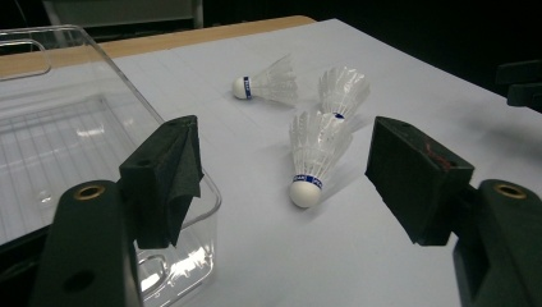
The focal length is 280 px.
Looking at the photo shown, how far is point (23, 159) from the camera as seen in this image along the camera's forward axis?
0.772 feet

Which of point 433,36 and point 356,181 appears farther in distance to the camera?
point 433,36

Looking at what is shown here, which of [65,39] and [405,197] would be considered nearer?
[405,197]

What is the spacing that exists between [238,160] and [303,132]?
71mm

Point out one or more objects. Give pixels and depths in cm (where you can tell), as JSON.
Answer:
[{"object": "shuttlecocks", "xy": [313, 156], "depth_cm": 23.7}, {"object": "clear plastic tray", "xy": [58, 140]}]

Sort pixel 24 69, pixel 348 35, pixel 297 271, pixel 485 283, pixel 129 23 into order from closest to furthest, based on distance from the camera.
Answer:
pixel 485 283 < pixel 297 271 < pixel 24 69 < pixel 348 35 < pixel 129 23

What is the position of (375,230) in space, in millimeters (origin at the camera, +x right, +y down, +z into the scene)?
(87, 65, 233)

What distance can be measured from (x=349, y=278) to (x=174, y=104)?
0.846 ft

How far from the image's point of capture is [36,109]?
283 mm

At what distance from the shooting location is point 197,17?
5.628 ft

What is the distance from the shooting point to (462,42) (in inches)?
21.78

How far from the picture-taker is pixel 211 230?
0.147m

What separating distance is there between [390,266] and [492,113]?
34.4cm

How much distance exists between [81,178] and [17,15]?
1.559m

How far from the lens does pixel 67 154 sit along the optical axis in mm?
246

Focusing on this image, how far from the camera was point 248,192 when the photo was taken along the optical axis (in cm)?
24.5

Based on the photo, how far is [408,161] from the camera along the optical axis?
87 millimetres

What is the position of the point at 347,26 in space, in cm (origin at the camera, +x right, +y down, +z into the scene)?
(16.8, -28.3, 61.3)
